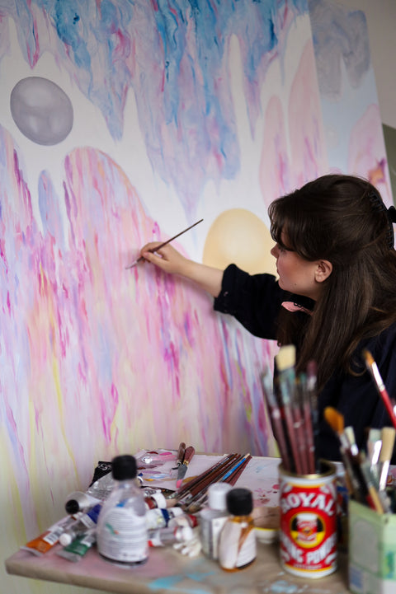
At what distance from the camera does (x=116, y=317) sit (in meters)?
1.31

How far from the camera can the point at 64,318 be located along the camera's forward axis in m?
1.20

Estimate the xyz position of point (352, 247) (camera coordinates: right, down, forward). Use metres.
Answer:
(0.32, -0.10, 1.17)

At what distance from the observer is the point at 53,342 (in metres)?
1.18

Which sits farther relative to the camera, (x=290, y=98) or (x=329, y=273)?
(x=290, y=98)

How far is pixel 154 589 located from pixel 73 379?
0.62 m

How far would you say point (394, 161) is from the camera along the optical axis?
2.42m

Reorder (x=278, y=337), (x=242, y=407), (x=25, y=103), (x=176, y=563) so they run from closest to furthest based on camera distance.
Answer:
(x=176, y=563) → (x=25, y=103) → (x=278, y=337) → (x=242, y=407)

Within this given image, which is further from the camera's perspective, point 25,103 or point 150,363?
point 150,363

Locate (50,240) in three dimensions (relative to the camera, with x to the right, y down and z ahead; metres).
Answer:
(-0.31, -0.12, 1.18)

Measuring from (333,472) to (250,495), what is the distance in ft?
0.34

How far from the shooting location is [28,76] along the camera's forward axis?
1.16 meters

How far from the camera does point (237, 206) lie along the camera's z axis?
1.66 meters

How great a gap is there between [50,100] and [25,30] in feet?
0.46

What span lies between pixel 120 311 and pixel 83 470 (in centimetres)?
37

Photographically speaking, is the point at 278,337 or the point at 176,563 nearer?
the point at 176,563

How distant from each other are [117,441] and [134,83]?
2.83 feet

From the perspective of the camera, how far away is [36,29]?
3.85ft

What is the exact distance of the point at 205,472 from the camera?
1012 millimetres

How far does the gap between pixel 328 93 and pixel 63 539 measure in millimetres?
1775

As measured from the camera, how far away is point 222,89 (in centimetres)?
162

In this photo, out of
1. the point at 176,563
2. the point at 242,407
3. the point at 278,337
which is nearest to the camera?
the point at 176,563

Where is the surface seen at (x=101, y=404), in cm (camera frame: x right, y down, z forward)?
(-22, 24, 127)
